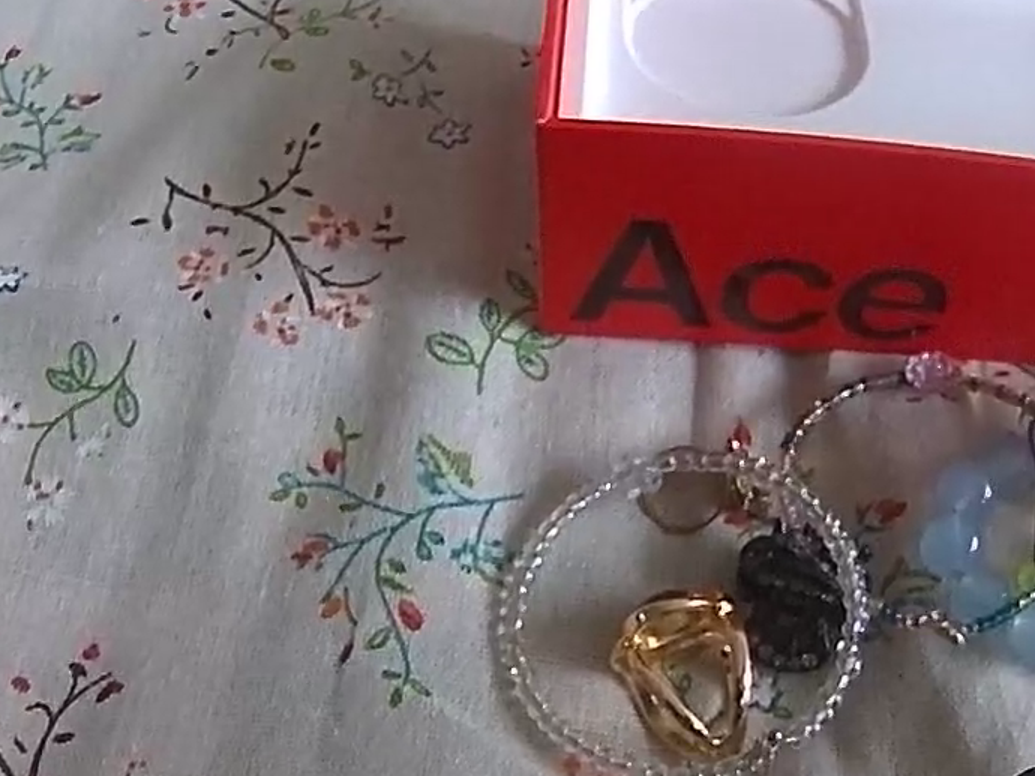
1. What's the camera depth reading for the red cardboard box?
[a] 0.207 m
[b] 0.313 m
[a]
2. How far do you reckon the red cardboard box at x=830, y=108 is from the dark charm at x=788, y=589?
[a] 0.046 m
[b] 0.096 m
[b]
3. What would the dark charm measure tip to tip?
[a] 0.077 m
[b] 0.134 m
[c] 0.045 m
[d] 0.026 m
[d]
